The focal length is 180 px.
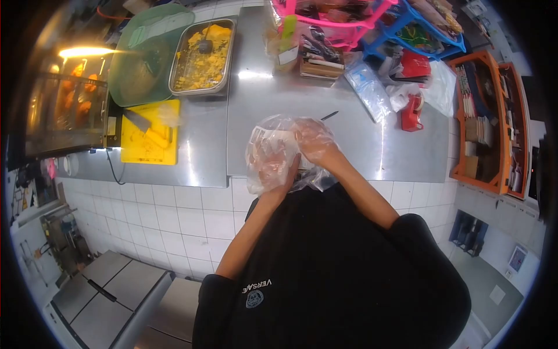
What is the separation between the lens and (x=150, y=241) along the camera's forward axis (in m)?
1.606

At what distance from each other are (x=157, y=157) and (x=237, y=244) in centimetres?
49.0

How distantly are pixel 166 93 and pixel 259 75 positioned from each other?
35.2 cm

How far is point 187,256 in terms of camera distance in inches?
64.23

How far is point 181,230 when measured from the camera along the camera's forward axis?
156.7cm

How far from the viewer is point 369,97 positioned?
0.522 metres

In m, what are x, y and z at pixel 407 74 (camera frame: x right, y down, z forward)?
(0.452, -0.363, 0.420)

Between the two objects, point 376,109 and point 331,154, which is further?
point 376,109

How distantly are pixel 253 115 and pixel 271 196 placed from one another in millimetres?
327

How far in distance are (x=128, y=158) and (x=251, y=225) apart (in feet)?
2.176

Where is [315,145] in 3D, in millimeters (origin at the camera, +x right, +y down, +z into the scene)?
(78, -69, 375)

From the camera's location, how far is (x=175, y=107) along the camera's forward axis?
0.537 metres

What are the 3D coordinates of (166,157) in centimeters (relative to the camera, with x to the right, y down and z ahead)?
(-43.5, -8.2, 58.7)

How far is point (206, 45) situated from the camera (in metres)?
0.434

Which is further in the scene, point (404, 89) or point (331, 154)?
point (404, 89)

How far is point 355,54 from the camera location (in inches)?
18.39

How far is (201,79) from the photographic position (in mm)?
498

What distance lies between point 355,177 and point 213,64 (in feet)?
1.857

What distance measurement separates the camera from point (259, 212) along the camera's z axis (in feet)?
1.385

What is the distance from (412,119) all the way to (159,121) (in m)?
0.947
